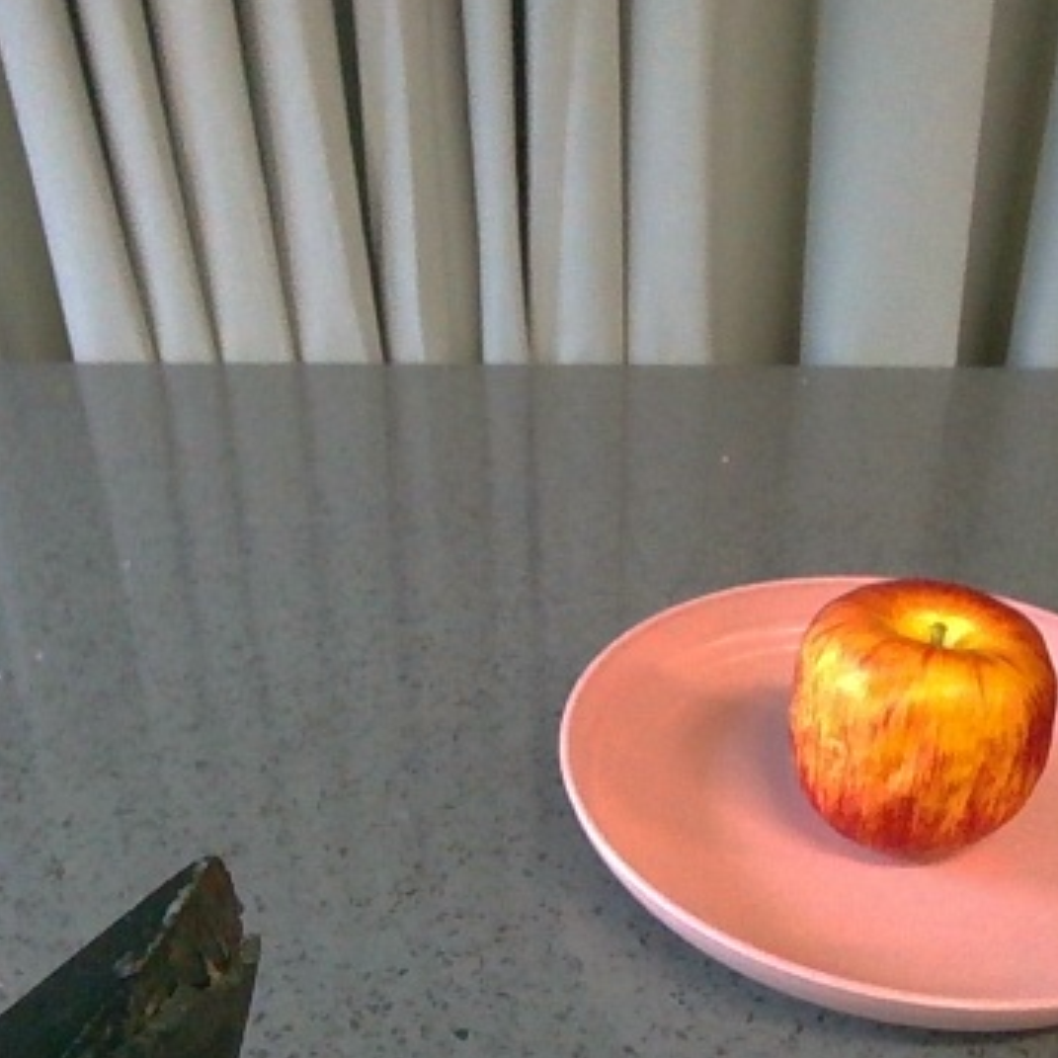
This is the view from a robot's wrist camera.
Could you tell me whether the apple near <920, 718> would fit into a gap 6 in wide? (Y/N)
Y
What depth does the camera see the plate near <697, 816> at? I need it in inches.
13.4 in
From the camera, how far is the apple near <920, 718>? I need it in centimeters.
28.9 cm
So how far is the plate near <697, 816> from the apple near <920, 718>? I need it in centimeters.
7.9 cm
